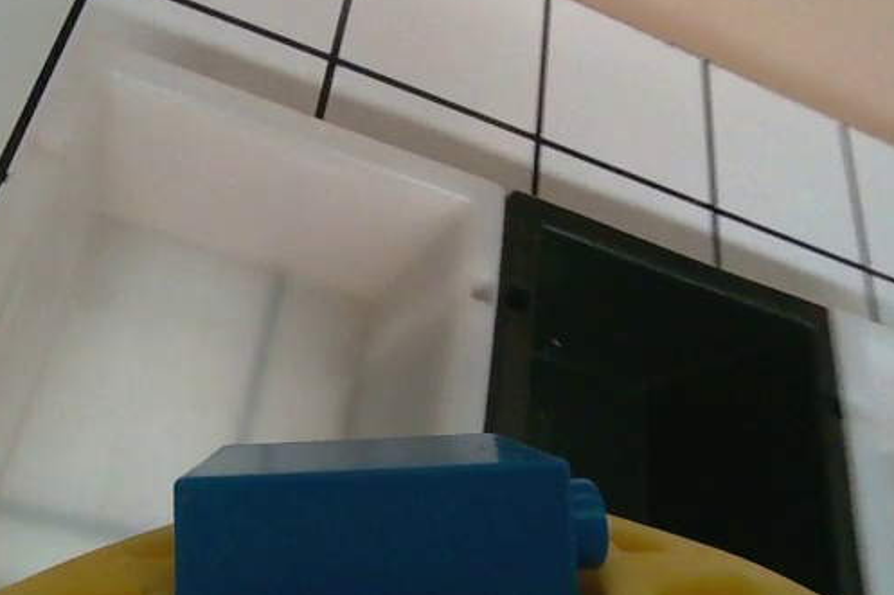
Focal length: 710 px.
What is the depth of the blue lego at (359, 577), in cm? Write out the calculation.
Actual size ≈ 3.2 cm
Opposite edges: (177, 577), (576, 577)
Size in pixels = 576 - 177 = 399 px
Depth = focal length × actual size / size in pixels = 710 × 3.2 / 399 = 5.7 cm
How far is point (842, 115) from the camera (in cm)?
41.3
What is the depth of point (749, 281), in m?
0.223
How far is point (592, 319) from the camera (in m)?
0.243
